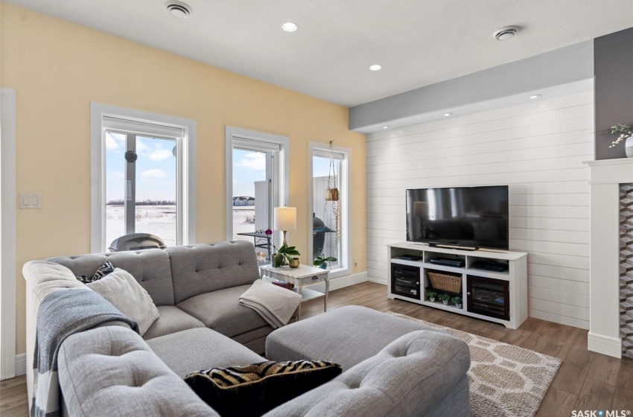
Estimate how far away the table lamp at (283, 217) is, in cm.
362.9
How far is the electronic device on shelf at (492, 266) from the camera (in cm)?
355.5
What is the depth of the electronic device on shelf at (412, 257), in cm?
421.7
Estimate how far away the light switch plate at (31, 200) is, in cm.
242.8
